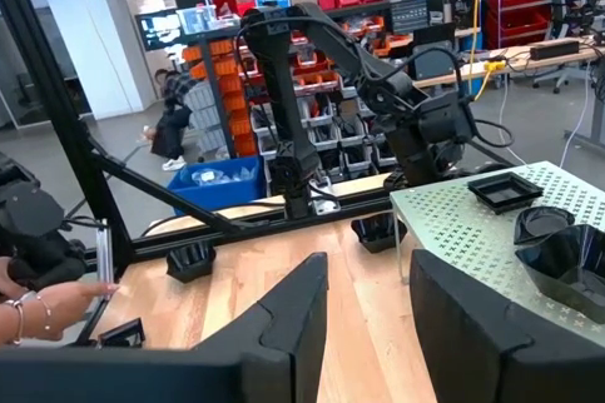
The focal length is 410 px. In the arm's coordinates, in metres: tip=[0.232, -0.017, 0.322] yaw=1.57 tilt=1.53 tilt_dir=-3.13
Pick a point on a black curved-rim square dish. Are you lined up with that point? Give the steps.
Black curved-rim square dish: pixel (593, 270)
Spot straight below the gripper: below the picture
Offset right in the picture ≈ 0.195 m
Offset up in the picture ≈ 0.207 m
Picture right, in the arm's axes = (cos(yaw), sin(yaw)) = (cos(1.57), sin(1.57)) = (0.001, 1.000)
Picture up, in the arm's axes = (-sin(yaw), cos(yaw)) = (-1.000, 0.001)
Move = offset right × picture right + offset up × picture up = 0.195 × (0.001, 1.000) + 0.207 × (-1.000, 0.001) = (-0.207, 0.195) m
New position = tip + move = (0.232, -0.017) + (-0.207, 0.195) = (0.025, 0.178) m
Length of the move = √((-0.207)² + 0.195²) = 0.284 m
Lined up (within 0.02 m)? 0.284 ≥ 0.02, so no
